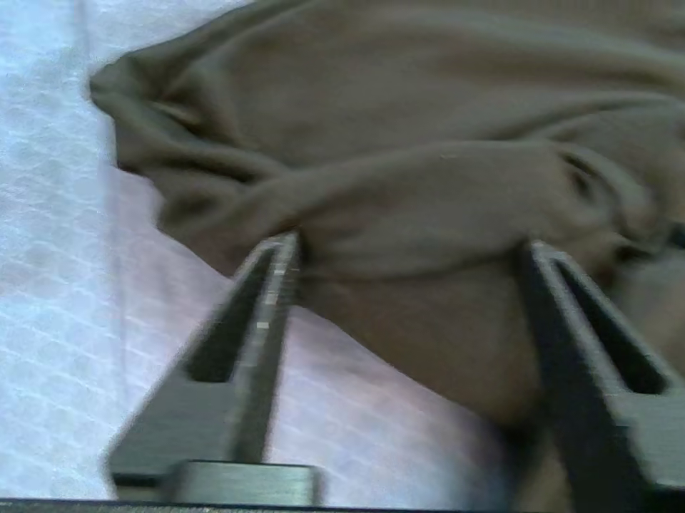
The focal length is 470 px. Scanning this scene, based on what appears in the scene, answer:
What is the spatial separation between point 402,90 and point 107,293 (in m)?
0.097

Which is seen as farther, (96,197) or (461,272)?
(96,197)

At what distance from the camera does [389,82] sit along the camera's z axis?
0.111 meters

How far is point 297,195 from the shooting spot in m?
0.096

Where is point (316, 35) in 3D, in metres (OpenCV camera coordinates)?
(-0.006, -0.052, 0.110)

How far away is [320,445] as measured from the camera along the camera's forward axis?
5.46 inches

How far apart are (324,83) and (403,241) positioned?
0.043 meters

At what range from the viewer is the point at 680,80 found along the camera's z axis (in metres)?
0.123

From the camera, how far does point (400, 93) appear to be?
111mm

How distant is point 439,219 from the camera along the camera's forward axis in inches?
3.92

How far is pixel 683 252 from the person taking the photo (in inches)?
4.26

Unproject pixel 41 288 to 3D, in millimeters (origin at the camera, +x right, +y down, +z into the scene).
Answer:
(-82, 9, 131)

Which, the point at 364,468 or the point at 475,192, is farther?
the point at 364,468

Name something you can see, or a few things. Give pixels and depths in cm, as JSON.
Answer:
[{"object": "garment", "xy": [428, 192], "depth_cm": 10.0}]

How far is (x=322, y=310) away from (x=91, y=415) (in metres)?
0.072

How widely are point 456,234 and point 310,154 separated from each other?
0.038 m

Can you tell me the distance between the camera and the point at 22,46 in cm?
14.2
